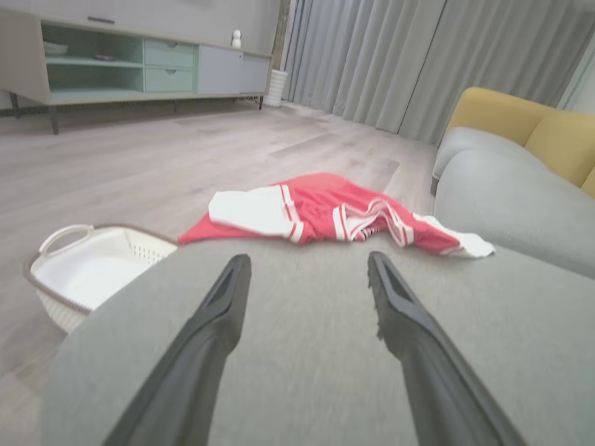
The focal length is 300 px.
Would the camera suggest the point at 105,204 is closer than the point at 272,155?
Yes

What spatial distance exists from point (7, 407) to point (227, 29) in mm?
3131

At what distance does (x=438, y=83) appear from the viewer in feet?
11.05

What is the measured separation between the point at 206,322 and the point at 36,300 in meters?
0.82

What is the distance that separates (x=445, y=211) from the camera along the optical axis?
986mm

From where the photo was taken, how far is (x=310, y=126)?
2957 millimetres

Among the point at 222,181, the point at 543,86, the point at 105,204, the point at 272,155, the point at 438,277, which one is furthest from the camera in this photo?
the point at 543,86

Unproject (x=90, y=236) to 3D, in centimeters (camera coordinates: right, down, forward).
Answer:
(-46.4, 3.0, 68.5)

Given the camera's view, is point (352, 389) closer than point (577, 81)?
Yes

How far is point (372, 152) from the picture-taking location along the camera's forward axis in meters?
2.54

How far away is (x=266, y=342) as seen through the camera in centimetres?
24.5

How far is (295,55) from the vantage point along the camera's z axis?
3.88m

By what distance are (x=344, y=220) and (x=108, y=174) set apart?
1209mm

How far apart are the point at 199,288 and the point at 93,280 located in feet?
1.58

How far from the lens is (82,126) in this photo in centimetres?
168.5

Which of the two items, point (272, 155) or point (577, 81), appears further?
point (577, 81)

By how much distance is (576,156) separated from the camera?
1507 millimetres

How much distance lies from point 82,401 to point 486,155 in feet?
5.27

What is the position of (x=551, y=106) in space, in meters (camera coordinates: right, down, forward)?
(2.636, -1.218, 3.020)

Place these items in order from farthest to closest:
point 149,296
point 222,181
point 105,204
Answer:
point 222,181
point 105,204
point 149,296

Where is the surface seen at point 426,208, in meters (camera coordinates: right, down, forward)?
(0.714, -0.081, 1.658)

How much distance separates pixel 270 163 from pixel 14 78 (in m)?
1.27

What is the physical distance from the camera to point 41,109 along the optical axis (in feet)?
5.66
